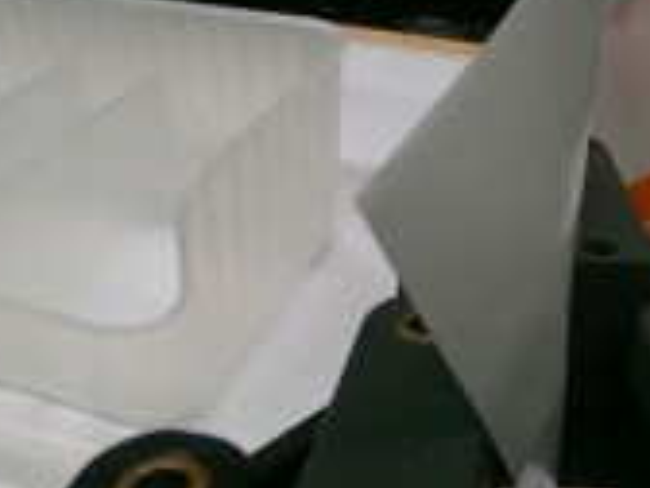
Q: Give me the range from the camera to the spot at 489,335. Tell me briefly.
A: Somewhere near 7.0 centimeters.
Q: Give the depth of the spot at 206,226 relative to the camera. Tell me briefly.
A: I'd estimate 25.6 centimeters.
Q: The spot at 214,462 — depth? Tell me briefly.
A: 6.4 centimeters from the camera.
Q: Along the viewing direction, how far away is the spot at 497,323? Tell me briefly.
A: Roughly 7.0 centimeters from the viewpoint.
